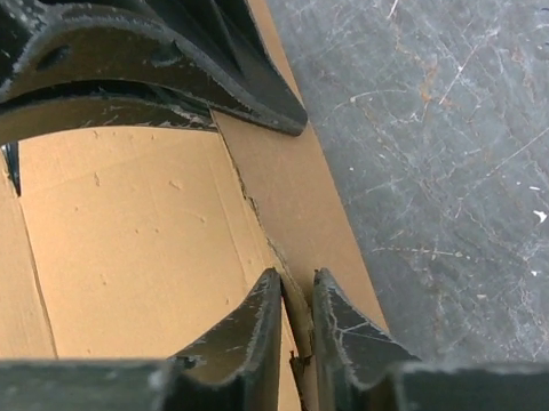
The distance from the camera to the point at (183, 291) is 363 mm.
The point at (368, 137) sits 370 mm from the camera.
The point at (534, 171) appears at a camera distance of 347 mm.
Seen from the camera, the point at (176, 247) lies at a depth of 371 mm.
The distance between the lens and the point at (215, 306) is 357 mm.
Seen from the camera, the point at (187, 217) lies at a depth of 375 mm.
